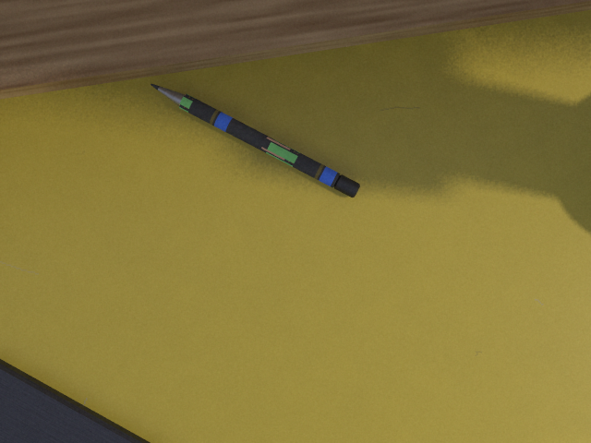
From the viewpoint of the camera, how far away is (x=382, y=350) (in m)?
0.429

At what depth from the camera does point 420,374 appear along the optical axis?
0.428m

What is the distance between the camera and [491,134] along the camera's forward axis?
17.21 inches

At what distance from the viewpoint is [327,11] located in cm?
42.4

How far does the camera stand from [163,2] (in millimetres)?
423

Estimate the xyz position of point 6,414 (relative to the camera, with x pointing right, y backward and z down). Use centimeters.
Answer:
(-15.1, -41.3, 10.1)

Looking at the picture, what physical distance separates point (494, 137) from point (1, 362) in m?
0.292

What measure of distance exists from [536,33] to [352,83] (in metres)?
0.107

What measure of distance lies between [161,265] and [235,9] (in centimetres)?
14.3

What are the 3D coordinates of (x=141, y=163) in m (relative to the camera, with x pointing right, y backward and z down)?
(-0.084, -0.435, -0.032)

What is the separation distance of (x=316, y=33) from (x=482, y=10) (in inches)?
3.53

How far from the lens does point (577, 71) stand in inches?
17.31

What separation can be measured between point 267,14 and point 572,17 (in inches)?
6.71

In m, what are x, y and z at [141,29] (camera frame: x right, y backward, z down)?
(-0.082, -0.422, -0.102)

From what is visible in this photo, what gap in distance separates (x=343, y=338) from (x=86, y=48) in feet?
0.679

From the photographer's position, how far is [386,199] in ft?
1.425

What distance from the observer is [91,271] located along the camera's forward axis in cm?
43.1

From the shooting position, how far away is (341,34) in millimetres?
423
